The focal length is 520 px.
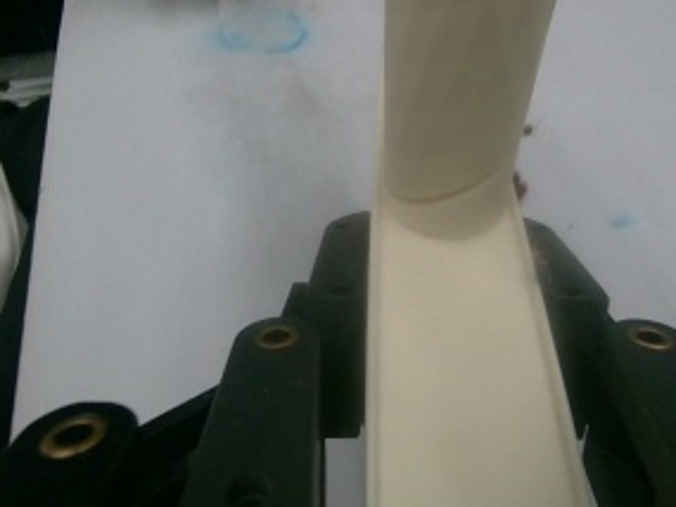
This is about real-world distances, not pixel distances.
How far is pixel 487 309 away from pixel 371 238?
0.025m

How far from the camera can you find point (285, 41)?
27.9 centimetres

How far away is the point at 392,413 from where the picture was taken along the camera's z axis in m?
0.072

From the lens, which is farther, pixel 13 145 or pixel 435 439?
pixel 13 145

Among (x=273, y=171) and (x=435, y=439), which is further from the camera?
(x=273, y=171)

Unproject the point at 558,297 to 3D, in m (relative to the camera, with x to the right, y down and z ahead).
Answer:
(0.035, 0.007, 0.079)

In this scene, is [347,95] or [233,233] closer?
[233,233]

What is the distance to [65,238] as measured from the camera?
0.206 meters

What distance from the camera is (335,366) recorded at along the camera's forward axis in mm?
79

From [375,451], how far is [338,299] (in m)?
0.023

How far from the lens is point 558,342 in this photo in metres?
0.077

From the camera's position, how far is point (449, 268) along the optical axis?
8.6cm

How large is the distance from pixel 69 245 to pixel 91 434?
6.27 inches

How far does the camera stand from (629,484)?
0.060 meters

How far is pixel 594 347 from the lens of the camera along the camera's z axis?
7.2cm

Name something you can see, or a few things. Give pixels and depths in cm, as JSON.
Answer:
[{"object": "brush", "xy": [461, 313], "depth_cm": 8.1}]

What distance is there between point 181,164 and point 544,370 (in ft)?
0.625

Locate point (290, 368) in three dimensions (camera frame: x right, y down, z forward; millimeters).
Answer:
(-6, 15, 66)
